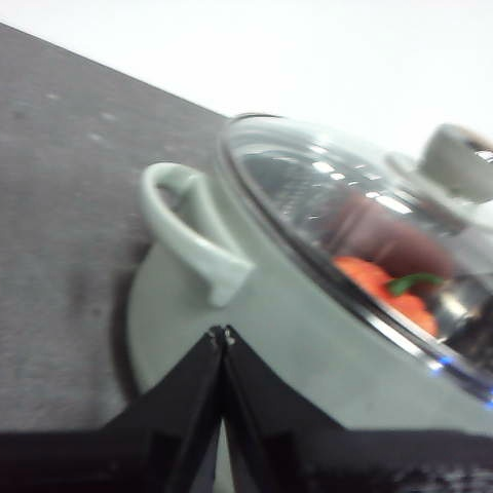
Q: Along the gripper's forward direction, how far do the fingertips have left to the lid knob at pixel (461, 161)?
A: 0.109 meters ahead.
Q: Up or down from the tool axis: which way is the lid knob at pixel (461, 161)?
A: Move the gripper up.
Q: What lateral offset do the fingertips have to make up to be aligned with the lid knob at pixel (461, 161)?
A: Roughly 0.115 meters right.
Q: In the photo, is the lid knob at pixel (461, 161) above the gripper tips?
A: Yes.
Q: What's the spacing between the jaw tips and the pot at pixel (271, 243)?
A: That's about 0.060 meters.
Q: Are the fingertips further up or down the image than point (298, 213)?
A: The fingertips are further down in the image.
